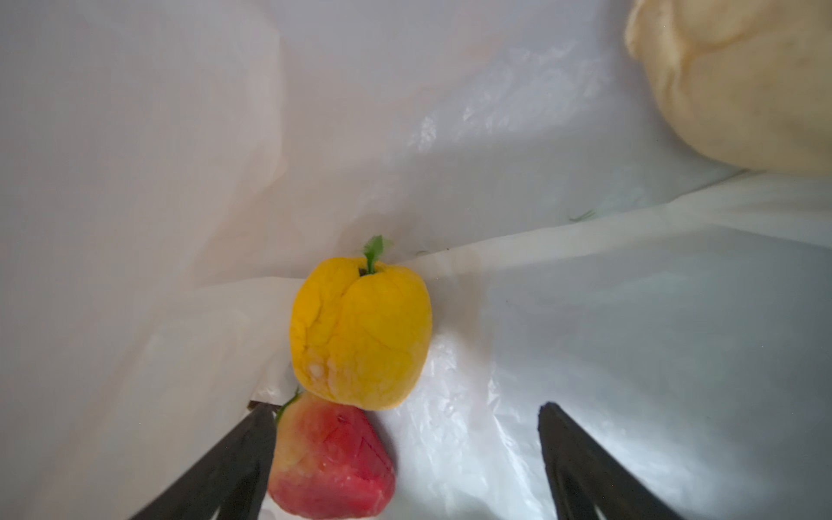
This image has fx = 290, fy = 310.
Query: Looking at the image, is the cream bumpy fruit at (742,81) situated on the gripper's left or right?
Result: right
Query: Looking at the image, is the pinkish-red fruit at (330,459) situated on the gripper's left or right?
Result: left
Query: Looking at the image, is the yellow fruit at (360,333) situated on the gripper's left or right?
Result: left
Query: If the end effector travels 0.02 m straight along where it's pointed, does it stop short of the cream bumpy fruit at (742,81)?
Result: No
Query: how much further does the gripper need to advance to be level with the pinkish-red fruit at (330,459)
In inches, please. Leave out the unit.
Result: 0.9
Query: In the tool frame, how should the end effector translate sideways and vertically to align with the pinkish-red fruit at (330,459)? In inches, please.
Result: left: 1.4 and down: 2.4
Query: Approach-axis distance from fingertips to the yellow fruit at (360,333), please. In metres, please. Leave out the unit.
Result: 0.023
